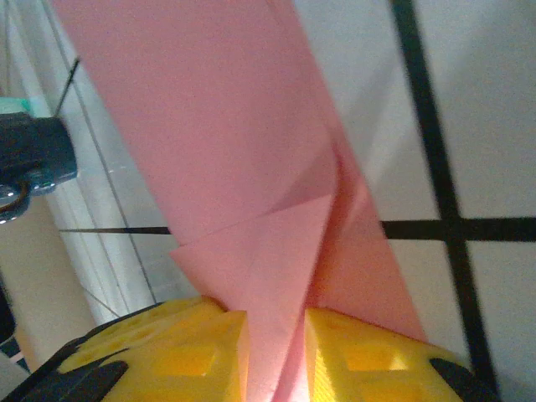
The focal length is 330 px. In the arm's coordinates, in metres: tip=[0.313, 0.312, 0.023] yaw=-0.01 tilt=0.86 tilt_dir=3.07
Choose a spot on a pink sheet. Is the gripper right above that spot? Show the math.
Pink sheet: pixel (213, 90)
Going straight down, the gripper lands at: (299, 310)
Offset right in the picture: about -0.034 m
Offset up in the picture: about 0.062 m
Picture right, in the arm's axes = (cos(yaw), sin(yaw)) = (cos(-0.01), sin(-0.01)) = (1.000, -0.010)
Picture up, in the arm's axes = (-sin(yaw), cos(yaw)) = (0.010, 1.000)
Move = offset right * picture right + offset up * picture up = -0.034 * (1.000, -0.010) + 0.062 * (0.010, 1.000) = (-0.033, 0.062) m
New position = tip + move = (0.313, 0.312) + (-0.033, 0.062) = (0.280, 0.374) m
Length of the move = sqrt((-0.033)^2 + 0.062^2) = 0.070 m
Lined up (within 0.02 m)? 0.070 >= 0.02, so no
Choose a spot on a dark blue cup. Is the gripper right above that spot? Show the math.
Dark blue cup: pixel (38, 161)
Going straight down, the gripper lands at: (299, 310)
Offset right in the picture: about -0.235 m
Offset up in the picture: about 0.006 m
Picture right, in the arm's axes = (cos(yaw), sin(yaw)) = (cos(-0.01), sin(-0.01)) = (1.000, -0.010)
Picture up, in the arm's axes = (-sin(yaw), cos(yaw)) = (0.010, 1.000)
Move = offset right * picture right + offset up * picture up = -0.235 * (1.000, -0.010) + 0.006 * (0.010, 1.000) = (-0.235, 0.008) m
New position = tip + move = (0.313, 0.312) + (-0.235, 0.008) = (0.078, 0.320) m
Length of the move = sqrt((-0.235)^2 + 0.008^2) = 0.235 m
Lined up (within 0.02 m)? 0.235 >= 0.02, so no
